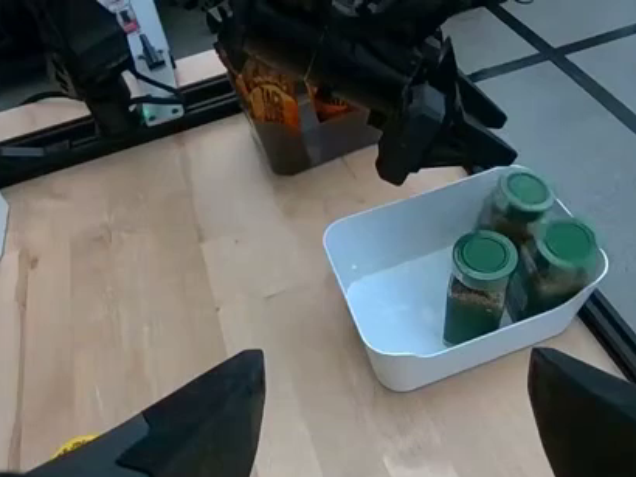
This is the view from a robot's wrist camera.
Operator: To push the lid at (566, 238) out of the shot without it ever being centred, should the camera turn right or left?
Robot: Left.
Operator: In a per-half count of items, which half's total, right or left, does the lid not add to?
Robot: Left.
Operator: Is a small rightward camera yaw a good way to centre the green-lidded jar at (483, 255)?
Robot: Yes.
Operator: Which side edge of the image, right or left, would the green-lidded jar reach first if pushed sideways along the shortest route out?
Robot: Right.
